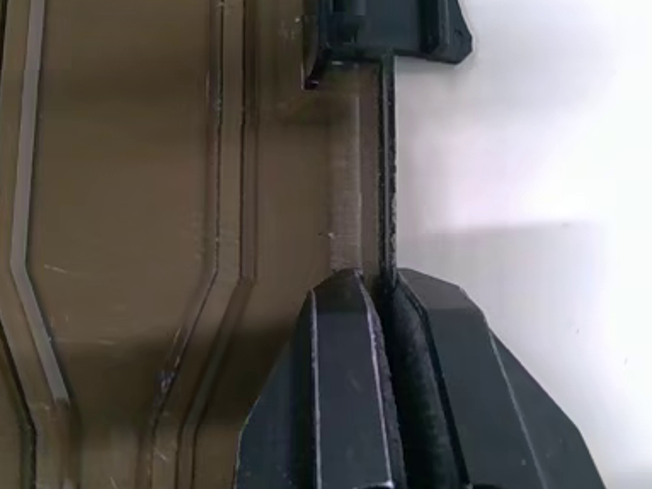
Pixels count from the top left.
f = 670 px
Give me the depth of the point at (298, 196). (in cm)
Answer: Estimated at 10.3 cm.
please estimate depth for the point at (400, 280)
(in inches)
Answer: It's 3.5 in away.
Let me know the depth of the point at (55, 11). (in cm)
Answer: It's 10.5 cm away.
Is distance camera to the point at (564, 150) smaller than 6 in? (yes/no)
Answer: Yes
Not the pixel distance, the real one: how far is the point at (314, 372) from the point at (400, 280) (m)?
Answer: It comes to 0.024 m.
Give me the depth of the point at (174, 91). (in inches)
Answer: Maybe 4.1 in.
